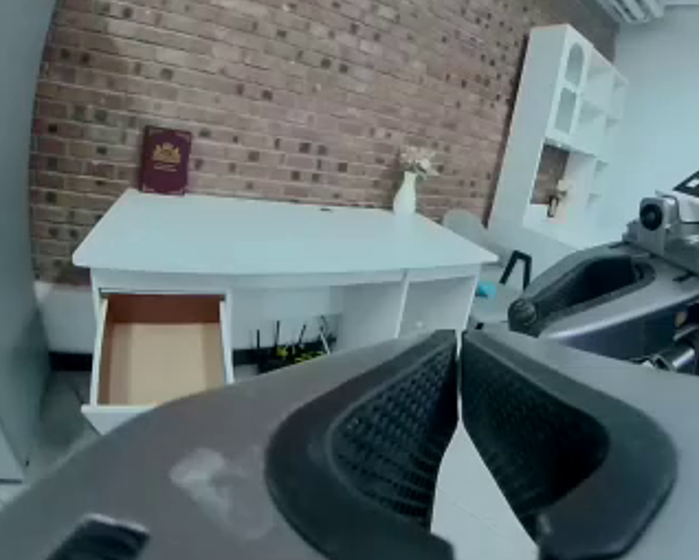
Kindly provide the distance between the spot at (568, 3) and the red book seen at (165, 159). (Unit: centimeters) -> 244.6 cm
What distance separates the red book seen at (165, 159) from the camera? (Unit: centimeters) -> 108.2 cm
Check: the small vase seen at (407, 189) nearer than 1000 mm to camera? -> no
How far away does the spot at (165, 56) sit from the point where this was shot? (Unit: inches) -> 37.5 in
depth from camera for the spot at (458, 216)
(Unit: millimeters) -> 1599 mm
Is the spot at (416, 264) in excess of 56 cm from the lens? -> yes
